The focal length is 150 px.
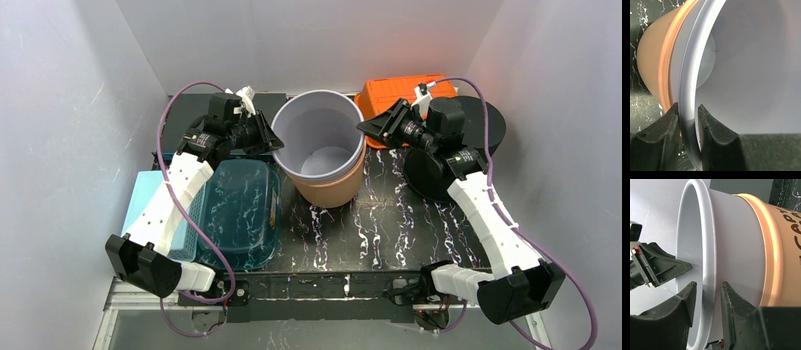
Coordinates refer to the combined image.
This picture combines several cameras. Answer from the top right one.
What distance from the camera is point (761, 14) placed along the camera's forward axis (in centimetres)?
24.8

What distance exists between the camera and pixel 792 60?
0.878 feet

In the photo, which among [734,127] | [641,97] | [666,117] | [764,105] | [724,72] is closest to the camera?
[666,117]

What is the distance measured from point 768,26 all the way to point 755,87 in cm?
10.3

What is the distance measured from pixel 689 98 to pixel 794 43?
21.6 cm

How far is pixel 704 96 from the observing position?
1.002 ft

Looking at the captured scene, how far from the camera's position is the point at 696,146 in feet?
0.401

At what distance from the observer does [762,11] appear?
0.800ft

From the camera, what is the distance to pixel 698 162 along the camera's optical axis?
0.125 meters

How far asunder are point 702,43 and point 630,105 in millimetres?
318

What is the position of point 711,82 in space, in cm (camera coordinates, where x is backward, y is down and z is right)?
(-32.2, -0.6, -1.0)

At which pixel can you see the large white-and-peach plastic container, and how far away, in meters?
(757, 71), 0.291 meters

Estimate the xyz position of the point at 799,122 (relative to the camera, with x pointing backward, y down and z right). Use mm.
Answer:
(-255, 57, 127)

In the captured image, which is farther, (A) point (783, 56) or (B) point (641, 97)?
(B) point (641, 97)

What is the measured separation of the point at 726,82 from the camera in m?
0.312

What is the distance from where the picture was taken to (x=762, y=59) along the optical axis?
28.7cm

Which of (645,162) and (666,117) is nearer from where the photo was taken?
(645,162)

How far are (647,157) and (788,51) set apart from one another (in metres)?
0.275
